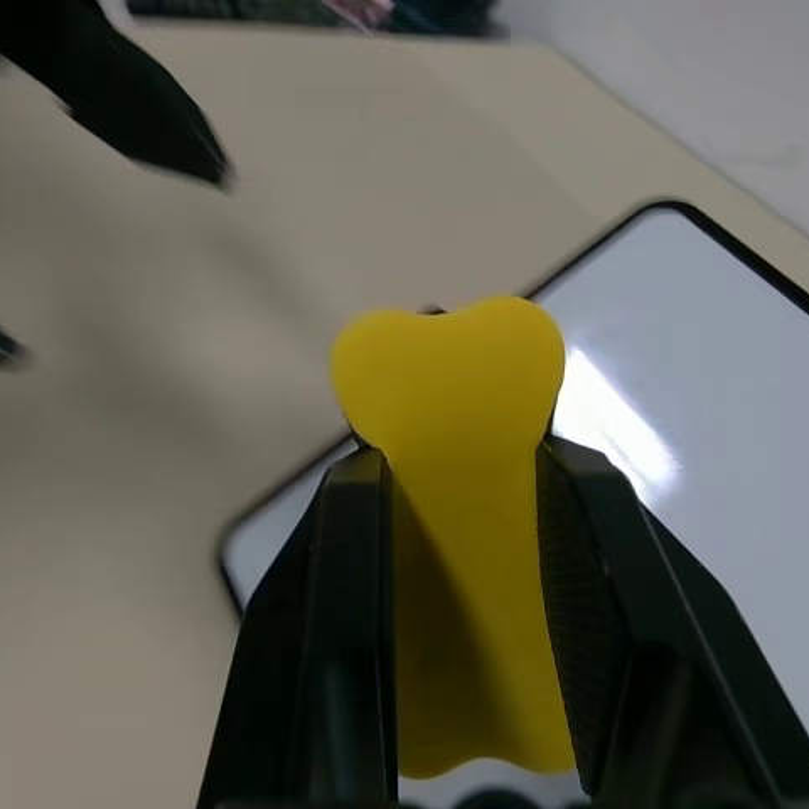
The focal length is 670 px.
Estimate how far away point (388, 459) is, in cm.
9.7
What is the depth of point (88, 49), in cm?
16.4
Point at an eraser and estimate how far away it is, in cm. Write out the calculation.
Pixel: (450, 407)
Opposite edges: (444, 311), (466, 761)
Apparent span = √((466 - 444)² + (761 - 311)²) = 451 px
True span ≈ 6.4 cm
Depth = focal length × true span / apparent span = 670 × 6.4 / 451 = 9.5 cm
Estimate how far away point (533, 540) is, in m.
0.096
